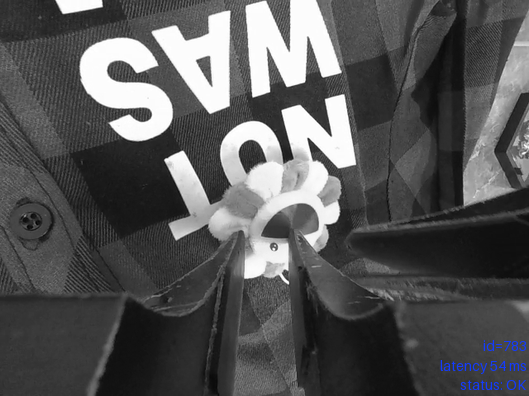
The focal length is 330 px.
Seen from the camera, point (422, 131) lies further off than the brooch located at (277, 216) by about 7 cm.
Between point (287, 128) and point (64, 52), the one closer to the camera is point (64, 52).
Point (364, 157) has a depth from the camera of 20 cm.
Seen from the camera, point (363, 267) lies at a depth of 20 cm.
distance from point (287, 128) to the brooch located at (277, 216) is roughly 4 cm
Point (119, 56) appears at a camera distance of 11 cm.
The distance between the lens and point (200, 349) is 6 cm.
